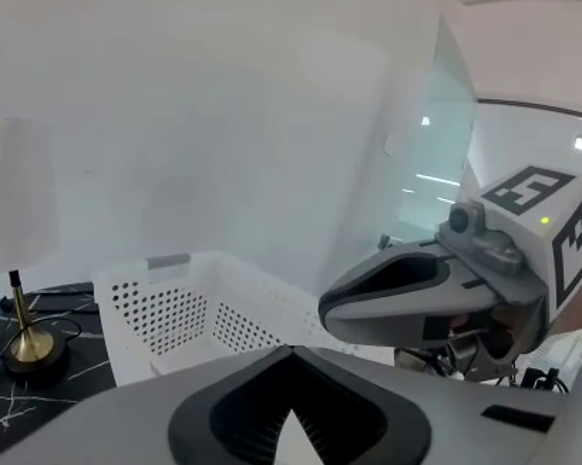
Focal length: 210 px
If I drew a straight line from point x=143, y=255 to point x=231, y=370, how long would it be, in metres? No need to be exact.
0.60m
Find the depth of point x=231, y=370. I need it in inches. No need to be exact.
3in
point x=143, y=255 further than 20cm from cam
Yes
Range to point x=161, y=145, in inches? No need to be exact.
19in
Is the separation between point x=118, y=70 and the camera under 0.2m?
No
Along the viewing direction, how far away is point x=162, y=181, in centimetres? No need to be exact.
51cm
